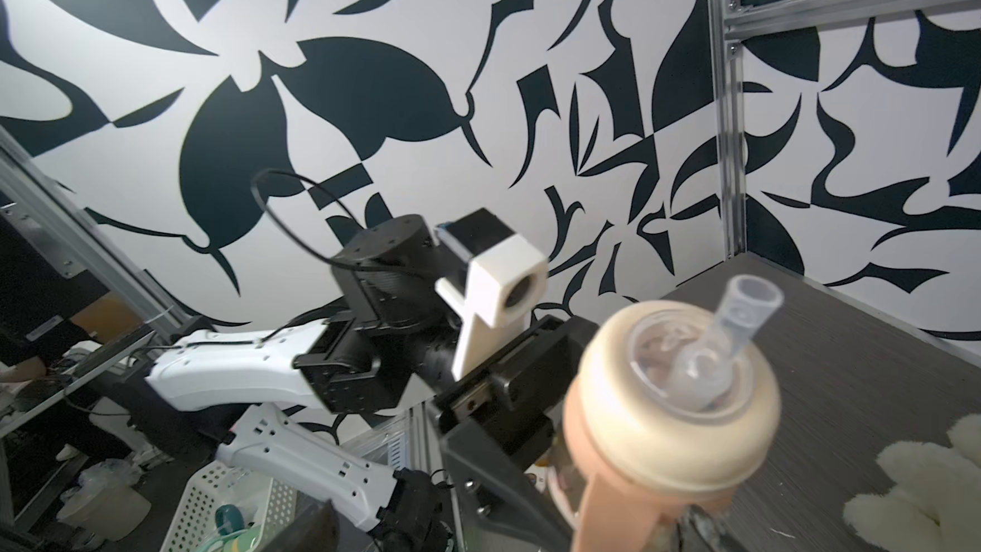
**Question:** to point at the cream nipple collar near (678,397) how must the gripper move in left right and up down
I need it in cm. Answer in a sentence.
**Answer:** The sideways and vertical offset from the gripper's axis to the cream nipple collar near (678,397) is 4.5 cm right and 2.0 cm up.

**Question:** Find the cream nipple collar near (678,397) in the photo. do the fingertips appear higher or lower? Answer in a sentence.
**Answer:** The fingertips are lower in the photo.

